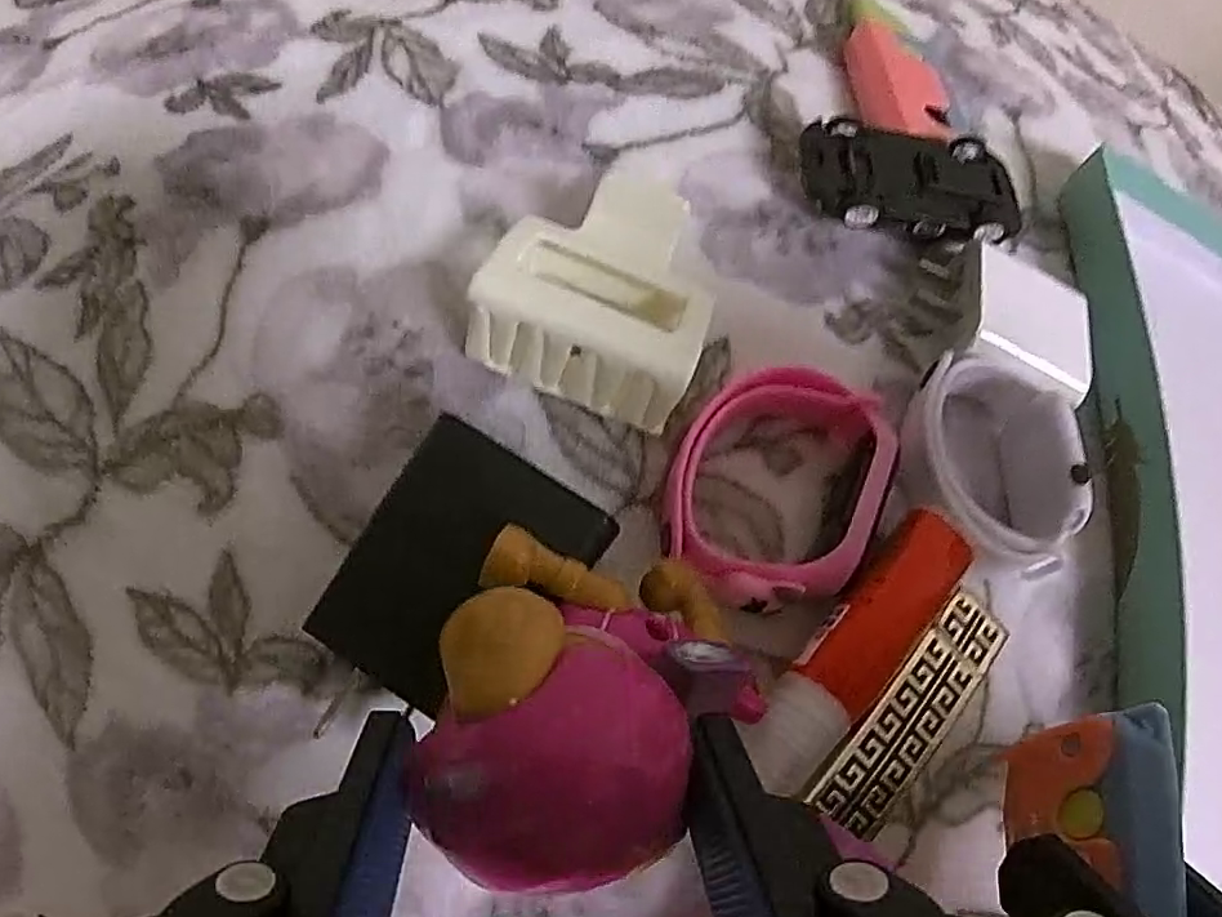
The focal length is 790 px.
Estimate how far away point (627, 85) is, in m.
0.22
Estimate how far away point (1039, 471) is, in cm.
18.2
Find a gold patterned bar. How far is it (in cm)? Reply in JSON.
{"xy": [914, 724], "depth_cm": 16.1}
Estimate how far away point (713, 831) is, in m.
0.10
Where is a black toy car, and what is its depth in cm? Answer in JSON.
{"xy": [914, 176], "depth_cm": 20.1}
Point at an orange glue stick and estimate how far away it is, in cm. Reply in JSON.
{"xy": [882, 614], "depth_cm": 15.9}
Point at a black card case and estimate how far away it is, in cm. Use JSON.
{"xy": [463, 569], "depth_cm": 14.6}
